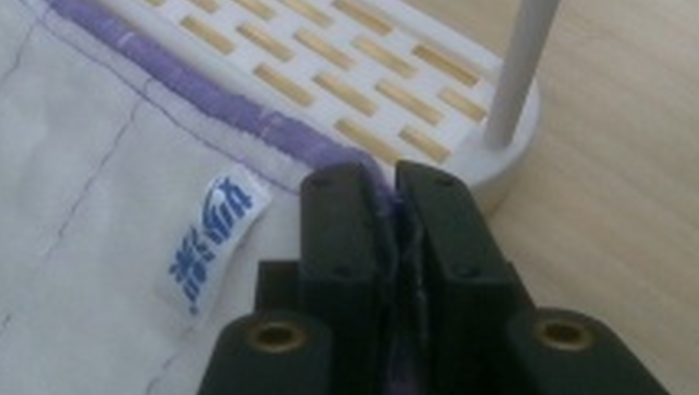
**Question:** Tell me the distance between the camera and the point at (638, 285).
A. 0.190 metres
B. 0.292 metres
C. 0.124 metres
**Answer:** A

**Question:** Let me know the depth of the point at (654, 148).
A. 0.212 metres
B. 0.113 metres
**Answer:** A

**Question:** Which is farther from the spot the photo was taken from, the point at (178, 295) or the point at (233, 363)?
A. the point at (233, 363)
B. the point at (178, 295)
**Answer:** B

**Question:** How far are the point at (641, 158) and the point at (638, 285) from each other?
A. 0.041 metres
B. 0.025 metres
C. 0.066 metres
D. 0.106 metres
**Answer:** A

